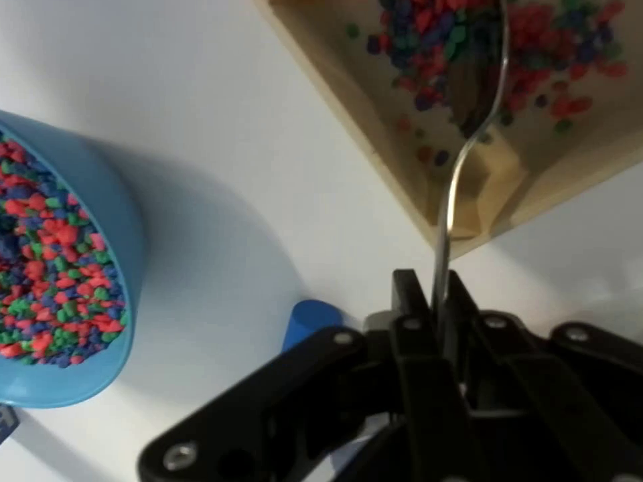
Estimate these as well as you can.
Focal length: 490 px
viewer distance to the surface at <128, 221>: 0.254 metres
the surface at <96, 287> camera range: 0.267 metres
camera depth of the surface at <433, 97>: 0.226 metres
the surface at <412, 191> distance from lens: 0.240 metres
